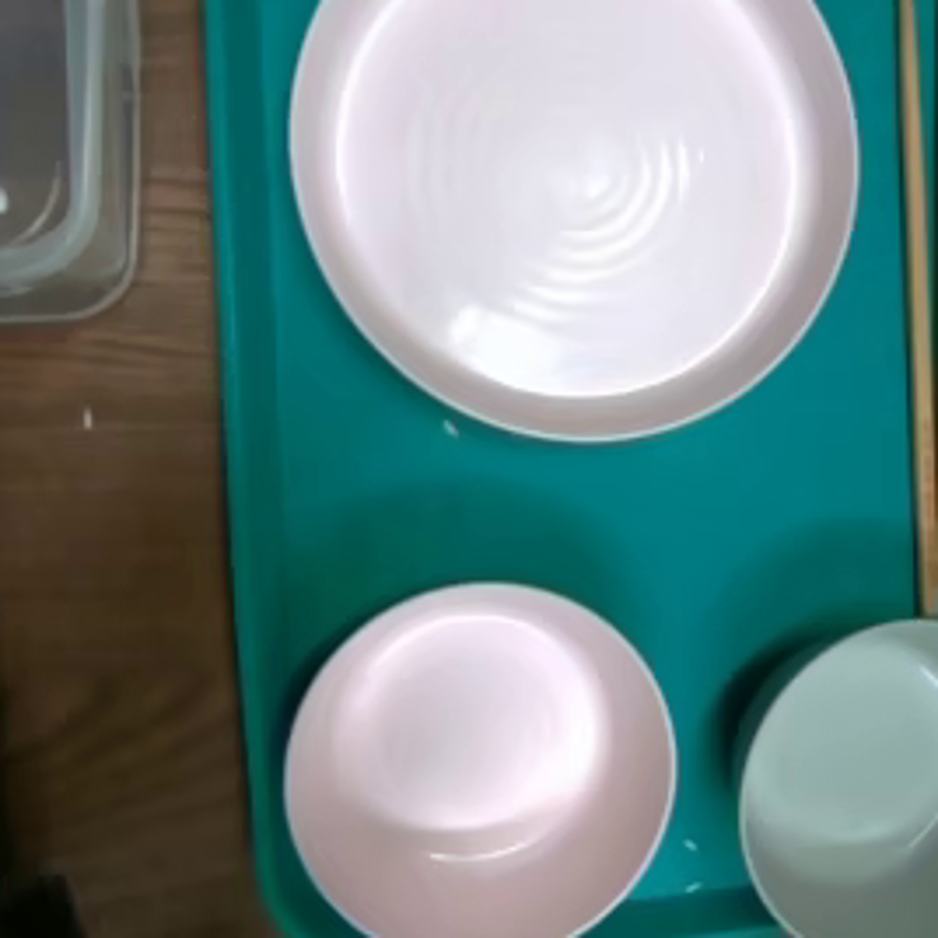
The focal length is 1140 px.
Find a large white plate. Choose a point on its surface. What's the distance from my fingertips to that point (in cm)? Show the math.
Where the fingertips would meet: pixel (618, 931), depth ≈ 9.5 cm
Large white plate: pixel (575, 152), depth ≈ 38.1 cm
Forward = object depth − fingertip depth = 38.1 − 9.5 = 28.6 cm
Right of the fingertips ≈ -1.7 cm
Down from the fingertips ≈ -16.0 cm
Total distance = √(forward² + right² + down²) = √(28.6² + (-1.7)² + (-16.0)²) = 32.8 cm
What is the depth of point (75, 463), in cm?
35.8
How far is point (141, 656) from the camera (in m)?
0.37
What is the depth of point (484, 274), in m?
0.38
